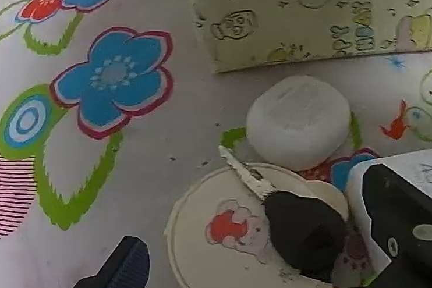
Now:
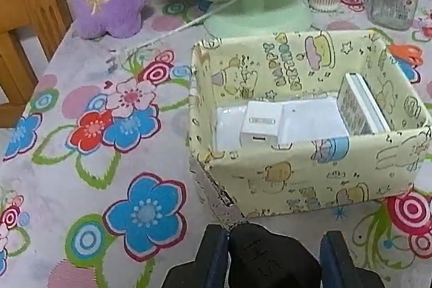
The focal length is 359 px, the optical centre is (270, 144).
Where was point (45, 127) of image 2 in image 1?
out of view
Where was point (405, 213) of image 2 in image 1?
out of view
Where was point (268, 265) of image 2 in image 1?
moved
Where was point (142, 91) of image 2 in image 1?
out of view
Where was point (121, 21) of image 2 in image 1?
out of view
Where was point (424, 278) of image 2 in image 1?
out of view
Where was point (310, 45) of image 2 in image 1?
out of view
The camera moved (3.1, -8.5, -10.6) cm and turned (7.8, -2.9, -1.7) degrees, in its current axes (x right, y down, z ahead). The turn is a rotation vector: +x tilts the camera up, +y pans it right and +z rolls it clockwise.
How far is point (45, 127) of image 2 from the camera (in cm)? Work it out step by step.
In image 1: out of view, so can't triangulate
Estimated depth ~ 40.1 cm
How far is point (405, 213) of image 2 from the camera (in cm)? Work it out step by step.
In image 1: out of view, so can't triangulate
Estimated depth ~ 32.8 cm
